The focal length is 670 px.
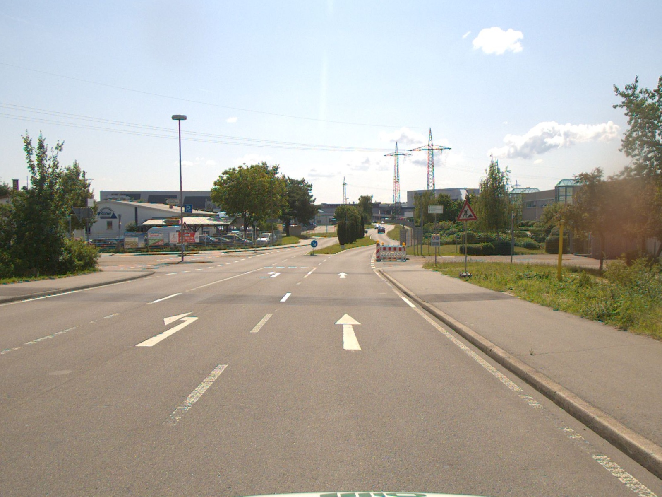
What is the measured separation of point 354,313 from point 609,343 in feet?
21.4

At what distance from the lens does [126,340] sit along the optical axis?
10649mm

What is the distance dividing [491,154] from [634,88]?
48.0m

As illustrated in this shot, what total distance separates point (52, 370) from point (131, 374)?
105 cm

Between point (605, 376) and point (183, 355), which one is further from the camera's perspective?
point (183, 355)

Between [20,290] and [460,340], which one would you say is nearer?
[460,340]

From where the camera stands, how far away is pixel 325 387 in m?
7.15

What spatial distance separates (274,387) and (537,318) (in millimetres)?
6984

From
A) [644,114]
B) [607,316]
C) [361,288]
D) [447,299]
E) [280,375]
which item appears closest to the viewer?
[280,375]

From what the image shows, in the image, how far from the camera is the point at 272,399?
6.66 meters

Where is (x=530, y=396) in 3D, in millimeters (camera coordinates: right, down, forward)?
(2064, 1456, 6916)

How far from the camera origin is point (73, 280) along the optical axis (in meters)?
25.1

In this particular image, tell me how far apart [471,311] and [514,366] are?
5888 mm

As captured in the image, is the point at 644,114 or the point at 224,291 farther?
the point at 224,291

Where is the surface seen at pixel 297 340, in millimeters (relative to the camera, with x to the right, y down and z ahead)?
(-532, 1397, 10681)

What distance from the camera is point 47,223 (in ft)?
85.4

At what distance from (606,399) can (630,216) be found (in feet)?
110

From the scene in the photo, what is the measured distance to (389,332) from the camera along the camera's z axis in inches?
466

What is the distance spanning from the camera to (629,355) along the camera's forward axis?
8467mm

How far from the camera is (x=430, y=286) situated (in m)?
22.1

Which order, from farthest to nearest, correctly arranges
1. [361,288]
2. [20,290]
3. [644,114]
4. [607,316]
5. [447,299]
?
[361,288] > [20,290] > [447,299] > [644,114] > [607,316]

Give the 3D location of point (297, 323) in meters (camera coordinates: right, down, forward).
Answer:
(-0.65, 1.38, 13.00)

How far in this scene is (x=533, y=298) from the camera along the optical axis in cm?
1586
